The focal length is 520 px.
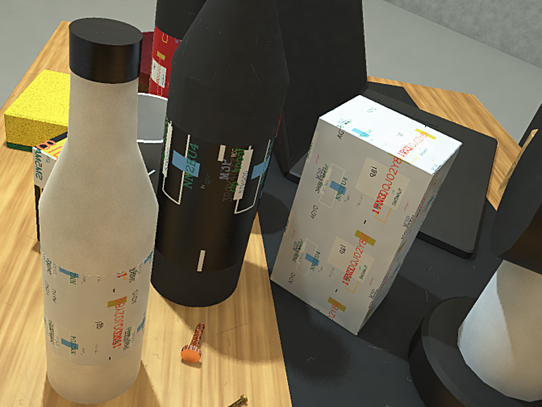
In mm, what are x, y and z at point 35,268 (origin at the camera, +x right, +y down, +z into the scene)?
(-184, 51, 410)

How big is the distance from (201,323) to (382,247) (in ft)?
0.476

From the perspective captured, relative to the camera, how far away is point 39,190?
0.401m

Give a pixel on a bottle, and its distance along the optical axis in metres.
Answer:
[97, 221], 0.249 metres

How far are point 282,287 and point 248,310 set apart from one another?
0.042 m

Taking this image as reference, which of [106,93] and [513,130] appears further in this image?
[513,130]

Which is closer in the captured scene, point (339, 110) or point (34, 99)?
point (339, 110)

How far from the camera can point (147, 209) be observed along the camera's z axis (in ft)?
0.873

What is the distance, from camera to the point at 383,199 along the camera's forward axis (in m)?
0.361

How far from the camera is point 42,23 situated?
7.606ft

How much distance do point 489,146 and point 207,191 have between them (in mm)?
549

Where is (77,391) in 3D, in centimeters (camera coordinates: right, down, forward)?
(-11.9, 11.6, 32.3)

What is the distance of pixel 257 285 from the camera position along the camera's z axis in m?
0.448

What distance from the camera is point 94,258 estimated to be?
25.8 centimetres

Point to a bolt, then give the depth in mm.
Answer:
(193, 349), 364 mm

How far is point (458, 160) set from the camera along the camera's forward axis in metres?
0.699

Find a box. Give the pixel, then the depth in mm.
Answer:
(359, 208), 375 mm

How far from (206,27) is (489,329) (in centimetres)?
27.1

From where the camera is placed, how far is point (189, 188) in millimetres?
349
